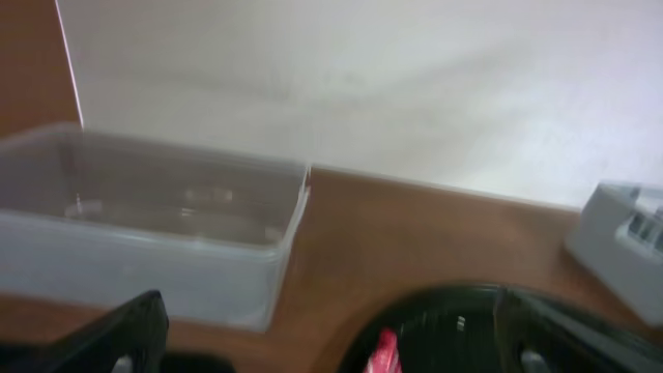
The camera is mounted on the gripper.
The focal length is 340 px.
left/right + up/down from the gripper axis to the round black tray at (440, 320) right 10.8 cm, down 19.3 cm
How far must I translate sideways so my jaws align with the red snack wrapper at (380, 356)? right 3.5 cm
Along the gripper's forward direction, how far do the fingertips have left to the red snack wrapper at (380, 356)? 9.2 cm
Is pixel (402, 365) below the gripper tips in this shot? yes
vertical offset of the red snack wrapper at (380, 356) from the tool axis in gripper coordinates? down 14.3 cm
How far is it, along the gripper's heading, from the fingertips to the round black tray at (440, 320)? 17.0 cm
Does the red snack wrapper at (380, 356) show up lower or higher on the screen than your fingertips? lower
